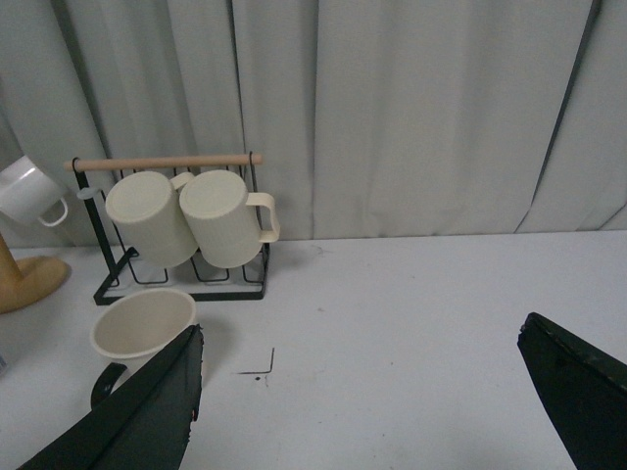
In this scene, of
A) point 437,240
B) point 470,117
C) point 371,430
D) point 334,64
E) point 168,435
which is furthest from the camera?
point 437,240

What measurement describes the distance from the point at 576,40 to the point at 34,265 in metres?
0.776

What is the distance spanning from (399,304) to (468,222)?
20.9cm

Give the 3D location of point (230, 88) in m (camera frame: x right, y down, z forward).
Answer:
(-0.102, -0.186, 0.478)

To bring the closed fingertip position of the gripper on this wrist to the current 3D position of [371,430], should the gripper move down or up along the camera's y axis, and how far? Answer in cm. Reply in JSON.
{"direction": "down", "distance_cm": 15.0}

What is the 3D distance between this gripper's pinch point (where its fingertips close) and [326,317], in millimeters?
385

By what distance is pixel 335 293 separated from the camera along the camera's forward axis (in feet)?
1.695

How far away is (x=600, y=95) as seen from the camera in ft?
1.589

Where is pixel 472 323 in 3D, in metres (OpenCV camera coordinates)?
(0.189, 0.100, 0.462)

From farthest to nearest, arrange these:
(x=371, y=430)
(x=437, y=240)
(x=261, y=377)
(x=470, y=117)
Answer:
(x=437, y=240) → (x=470, y=117) → (x=261, y=377) → (x=371, y=430)

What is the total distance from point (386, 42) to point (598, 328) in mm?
414

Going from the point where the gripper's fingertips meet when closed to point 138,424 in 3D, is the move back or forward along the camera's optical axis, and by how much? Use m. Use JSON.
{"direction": "back", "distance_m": 0.025}

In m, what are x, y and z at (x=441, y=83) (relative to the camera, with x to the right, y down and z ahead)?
(0.158, -0.193, 0.480)

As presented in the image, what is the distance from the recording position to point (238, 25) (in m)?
0.435

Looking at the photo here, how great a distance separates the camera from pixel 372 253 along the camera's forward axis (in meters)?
0.597

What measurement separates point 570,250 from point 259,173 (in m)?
0.480

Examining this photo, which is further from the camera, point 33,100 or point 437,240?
point 437,240

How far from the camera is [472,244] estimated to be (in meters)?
0.608

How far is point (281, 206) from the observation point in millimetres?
588

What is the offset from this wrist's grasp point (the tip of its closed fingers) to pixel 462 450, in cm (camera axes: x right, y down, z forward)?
(12.0, 15.9, 23.1)

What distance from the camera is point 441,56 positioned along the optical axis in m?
0.461

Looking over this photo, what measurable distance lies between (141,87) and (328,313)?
1.186 ft

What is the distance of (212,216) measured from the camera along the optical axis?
40.8cm

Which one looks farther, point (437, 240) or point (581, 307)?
point (437, 240)

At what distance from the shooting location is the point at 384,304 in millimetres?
497

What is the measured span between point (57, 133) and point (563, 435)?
60.2 centimetres
